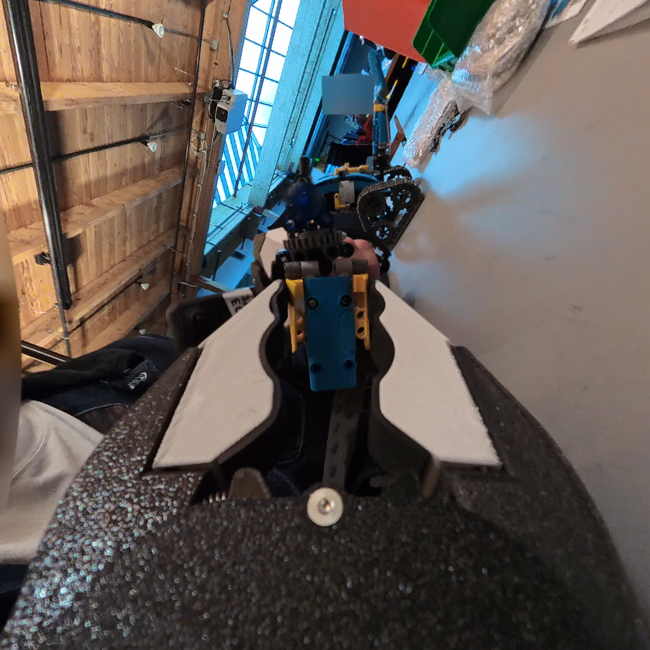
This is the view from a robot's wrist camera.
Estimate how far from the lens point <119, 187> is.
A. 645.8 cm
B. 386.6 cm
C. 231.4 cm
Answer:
B
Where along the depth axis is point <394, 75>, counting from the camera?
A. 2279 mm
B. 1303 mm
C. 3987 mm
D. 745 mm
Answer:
A
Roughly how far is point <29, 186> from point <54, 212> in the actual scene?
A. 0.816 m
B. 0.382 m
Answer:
B
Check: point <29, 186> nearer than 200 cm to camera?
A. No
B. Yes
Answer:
A
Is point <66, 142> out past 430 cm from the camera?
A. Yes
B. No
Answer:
B
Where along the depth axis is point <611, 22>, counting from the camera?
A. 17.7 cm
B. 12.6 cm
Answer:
A
